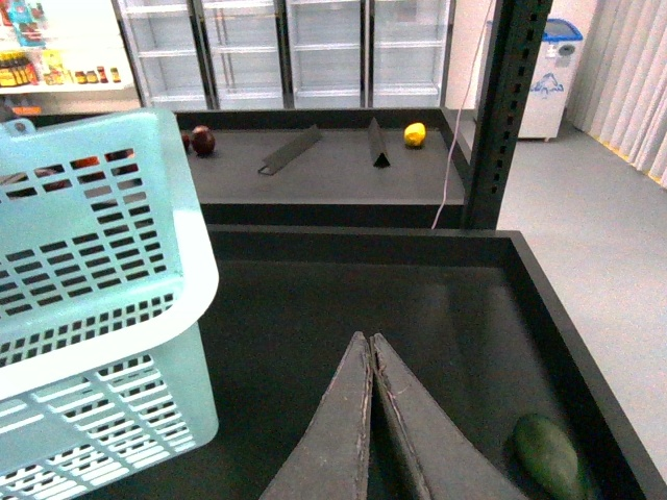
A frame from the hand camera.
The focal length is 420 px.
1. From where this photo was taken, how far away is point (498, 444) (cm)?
The depth is 49.5 cm.
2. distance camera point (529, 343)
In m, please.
Around 0.635 m.
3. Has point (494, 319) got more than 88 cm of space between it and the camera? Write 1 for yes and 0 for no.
0
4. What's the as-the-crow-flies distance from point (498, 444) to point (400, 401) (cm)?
50.3 cm or so.
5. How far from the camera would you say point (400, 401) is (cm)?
The camera is 7.5 cm from point (400, 401).
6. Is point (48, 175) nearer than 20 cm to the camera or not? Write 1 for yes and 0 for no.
0
